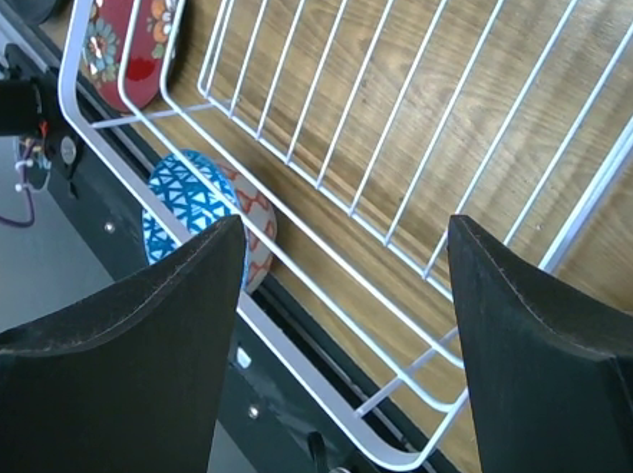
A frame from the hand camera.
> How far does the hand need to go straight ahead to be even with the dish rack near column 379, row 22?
19.9 cm.
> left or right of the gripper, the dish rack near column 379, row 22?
Right.
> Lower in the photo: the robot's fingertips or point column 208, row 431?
Point column 208, row 431.
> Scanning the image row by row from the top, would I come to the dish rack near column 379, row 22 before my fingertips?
Yes.
